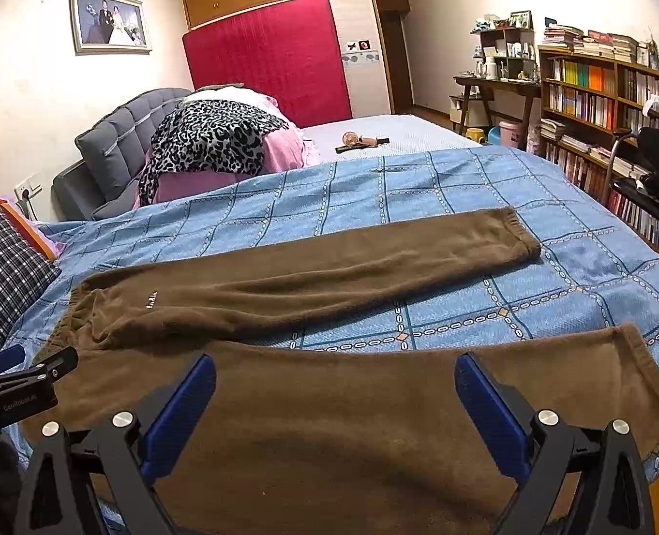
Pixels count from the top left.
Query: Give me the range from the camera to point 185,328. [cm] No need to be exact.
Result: 37 cm.
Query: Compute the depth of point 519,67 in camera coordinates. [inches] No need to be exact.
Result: 78 in.
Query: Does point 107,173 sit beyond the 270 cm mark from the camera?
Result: Nope.
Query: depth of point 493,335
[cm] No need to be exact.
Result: 30 cm.
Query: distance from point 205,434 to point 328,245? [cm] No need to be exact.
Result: 35 cm.
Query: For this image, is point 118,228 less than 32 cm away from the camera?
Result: Nope.
